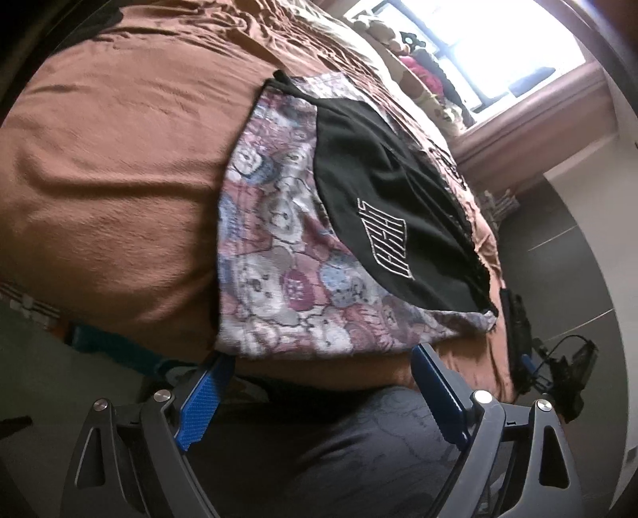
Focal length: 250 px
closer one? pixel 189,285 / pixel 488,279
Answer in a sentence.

Pixel 189,285 is nearer the lens.

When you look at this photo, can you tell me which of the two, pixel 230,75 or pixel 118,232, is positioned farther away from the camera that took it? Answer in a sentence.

Pixel 230,75 is deeper.

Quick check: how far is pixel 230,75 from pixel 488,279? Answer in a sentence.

I get 22 inches.

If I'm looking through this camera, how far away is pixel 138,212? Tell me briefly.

Roughly 4 inches from the viewpoint.

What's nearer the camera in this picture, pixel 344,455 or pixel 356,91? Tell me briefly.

pixel 344,455

